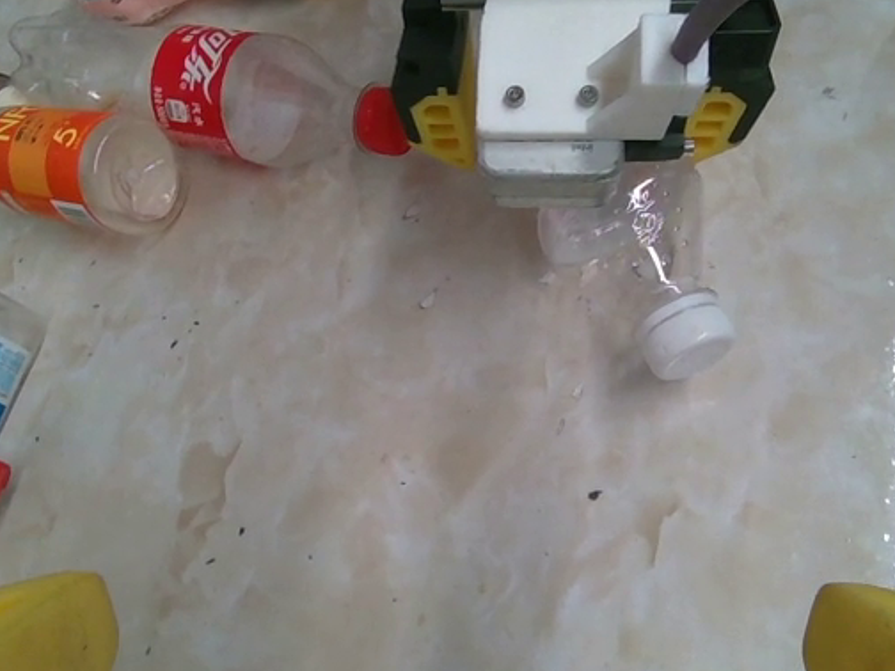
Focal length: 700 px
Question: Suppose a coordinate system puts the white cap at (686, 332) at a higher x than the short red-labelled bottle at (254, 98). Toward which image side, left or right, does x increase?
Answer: Right.

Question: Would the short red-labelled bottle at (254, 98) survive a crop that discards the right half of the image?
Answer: Yes.

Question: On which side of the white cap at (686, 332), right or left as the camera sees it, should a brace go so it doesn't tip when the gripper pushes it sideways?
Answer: Right.

